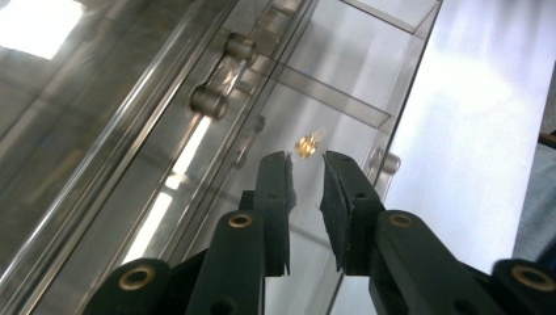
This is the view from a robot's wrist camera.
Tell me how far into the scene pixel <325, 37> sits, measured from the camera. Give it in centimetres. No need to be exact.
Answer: In camera coordinates, pixel <325, 37> has a depth of 22 centimetres.
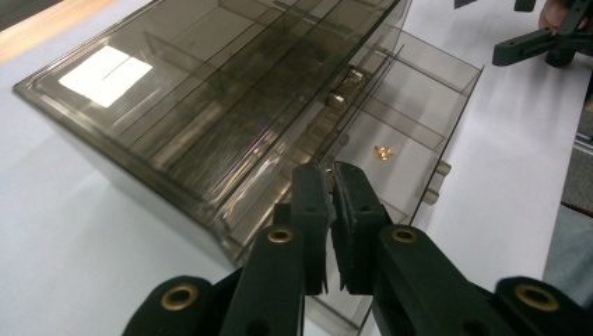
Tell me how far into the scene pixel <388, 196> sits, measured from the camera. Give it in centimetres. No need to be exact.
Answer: In camera coordinates, pixel <388, 196> has a depth of 25 centimetres.
